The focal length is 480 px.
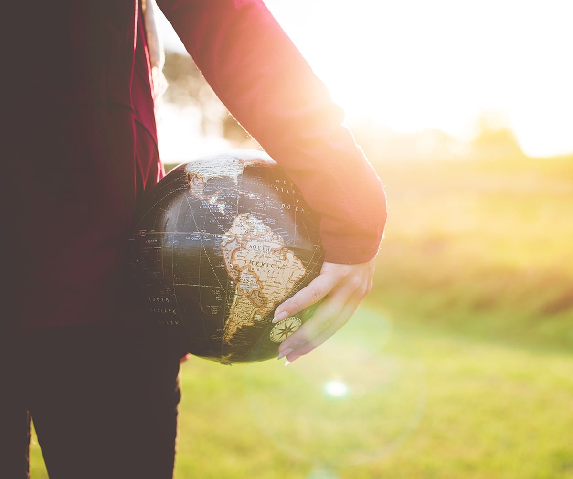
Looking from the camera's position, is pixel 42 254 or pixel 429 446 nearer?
pixel 42 254

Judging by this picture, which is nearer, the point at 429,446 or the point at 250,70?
the point at 250,70

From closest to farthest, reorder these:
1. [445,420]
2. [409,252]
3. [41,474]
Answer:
[41,474]
[445,420]
[409,252]

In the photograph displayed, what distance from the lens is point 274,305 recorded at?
178cm

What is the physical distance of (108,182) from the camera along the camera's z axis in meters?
1.56

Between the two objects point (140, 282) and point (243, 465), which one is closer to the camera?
point (140, 282)

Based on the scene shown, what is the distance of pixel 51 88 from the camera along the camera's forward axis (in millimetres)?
1465

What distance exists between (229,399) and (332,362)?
7.00 ft

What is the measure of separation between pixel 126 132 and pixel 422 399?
5654 mm

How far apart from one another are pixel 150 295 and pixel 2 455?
2.34 ft

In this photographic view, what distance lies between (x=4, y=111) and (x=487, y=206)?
18240 mm

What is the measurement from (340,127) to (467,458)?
426 centimetres

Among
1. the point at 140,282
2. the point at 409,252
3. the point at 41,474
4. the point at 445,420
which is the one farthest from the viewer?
the point at 409,252

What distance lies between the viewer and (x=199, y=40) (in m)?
1.57

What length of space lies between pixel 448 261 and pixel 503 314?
2794mm

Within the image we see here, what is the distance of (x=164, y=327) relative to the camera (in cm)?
178

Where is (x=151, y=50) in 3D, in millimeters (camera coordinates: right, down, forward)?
(-548, -767, 1952)

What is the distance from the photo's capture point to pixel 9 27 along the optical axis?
1420 mm

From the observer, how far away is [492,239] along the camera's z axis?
1411 cm

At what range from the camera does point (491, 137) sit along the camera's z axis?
55.2 metres

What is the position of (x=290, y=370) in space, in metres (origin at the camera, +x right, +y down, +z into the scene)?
(0.06, 2.02, 7.37)

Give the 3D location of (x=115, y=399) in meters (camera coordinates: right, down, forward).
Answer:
(-0.56, 0.52, 1.57)

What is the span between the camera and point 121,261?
168 cm
